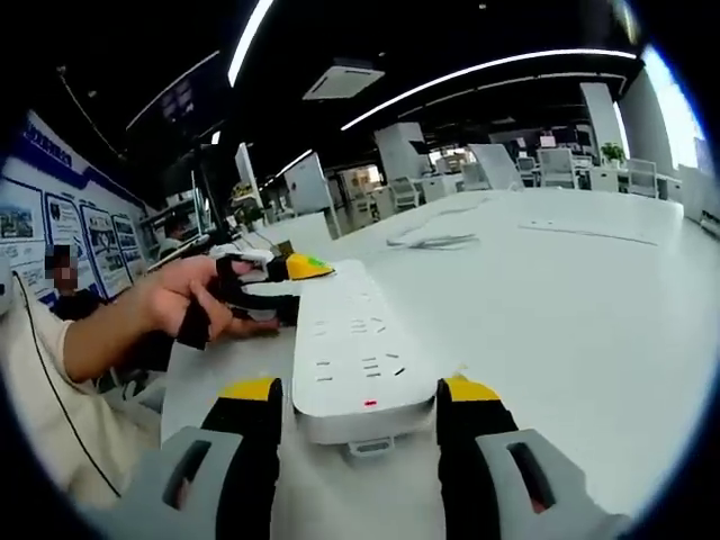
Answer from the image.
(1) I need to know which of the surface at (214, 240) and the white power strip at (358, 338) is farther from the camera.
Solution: The surface at (214, 240)
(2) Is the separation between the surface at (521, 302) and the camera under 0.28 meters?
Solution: Yes
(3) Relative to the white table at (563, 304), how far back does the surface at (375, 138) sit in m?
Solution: 5.381 meters
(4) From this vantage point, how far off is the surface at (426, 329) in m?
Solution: 0.195 meters
